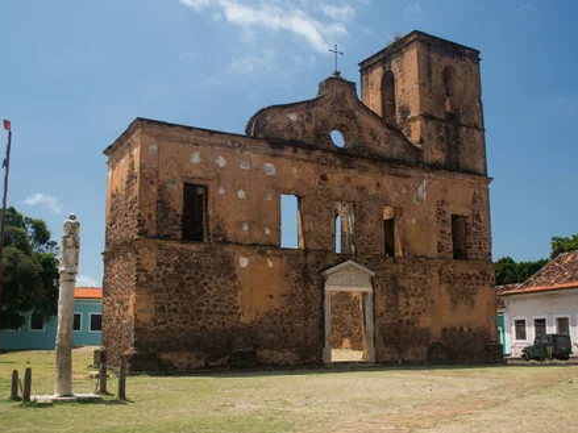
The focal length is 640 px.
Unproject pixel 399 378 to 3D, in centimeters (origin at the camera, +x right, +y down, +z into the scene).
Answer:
(242, 354, 1388)

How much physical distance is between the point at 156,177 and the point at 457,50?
1217 centimetres

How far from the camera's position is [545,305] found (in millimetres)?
29777

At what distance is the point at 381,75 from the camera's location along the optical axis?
910 inches

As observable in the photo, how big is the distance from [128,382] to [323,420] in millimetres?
6805

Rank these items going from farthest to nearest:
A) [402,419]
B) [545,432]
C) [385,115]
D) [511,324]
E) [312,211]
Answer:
[511,324] > [385,115] > [312,211] > [402,419] > [545,432]

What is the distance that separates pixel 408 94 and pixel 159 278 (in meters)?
10.9

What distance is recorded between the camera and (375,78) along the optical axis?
23359 mm

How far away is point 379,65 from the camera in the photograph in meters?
23.2

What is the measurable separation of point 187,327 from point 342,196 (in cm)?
619

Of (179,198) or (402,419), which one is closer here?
(402,419)

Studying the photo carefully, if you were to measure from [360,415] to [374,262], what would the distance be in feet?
37.6

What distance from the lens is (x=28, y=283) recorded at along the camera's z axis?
35.1m

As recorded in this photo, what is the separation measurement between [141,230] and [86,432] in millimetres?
9612

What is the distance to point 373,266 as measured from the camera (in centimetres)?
1917

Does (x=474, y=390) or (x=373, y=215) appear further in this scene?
(x=373, y=215)

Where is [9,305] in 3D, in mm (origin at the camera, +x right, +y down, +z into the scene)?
(-15736, 5049, 36217)

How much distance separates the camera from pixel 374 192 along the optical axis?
64.9 ft

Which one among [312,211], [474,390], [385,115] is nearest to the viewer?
[474,390]

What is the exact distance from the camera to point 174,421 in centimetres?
746

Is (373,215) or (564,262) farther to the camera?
(564,262)

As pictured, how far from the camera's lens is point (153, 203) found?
16.3m

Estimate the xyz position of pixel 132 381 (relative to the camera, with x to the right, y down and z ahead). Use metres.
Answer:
(-3.29, 3.46, 13.45)
